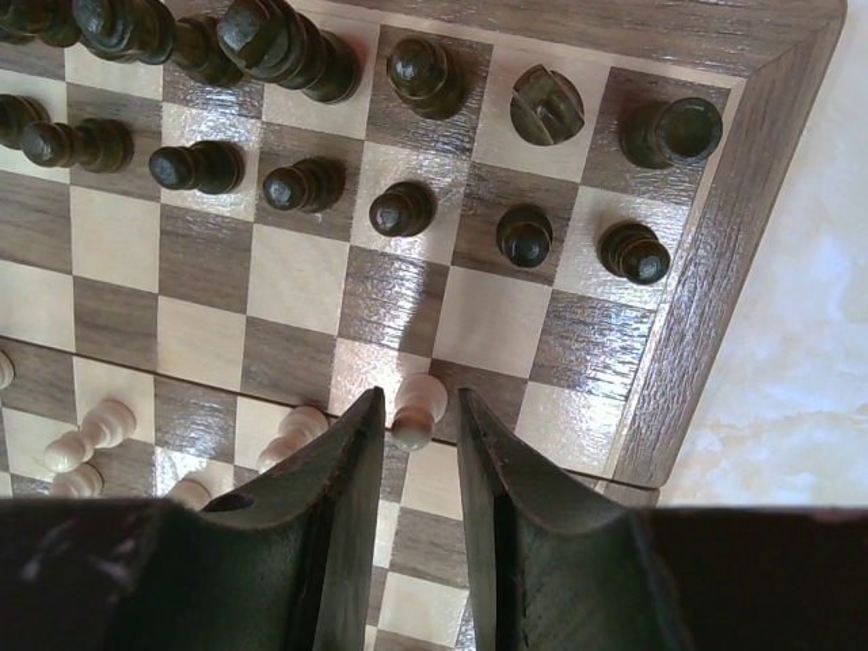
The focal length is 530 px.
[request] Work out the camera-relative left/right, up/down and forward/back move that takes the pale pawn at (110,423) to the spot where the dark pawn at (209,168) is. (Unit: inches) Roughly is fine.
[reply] 2 in to the right, 3 in up and 2 in back.
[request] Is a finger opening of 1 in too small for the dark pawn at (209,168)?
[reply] Nope.
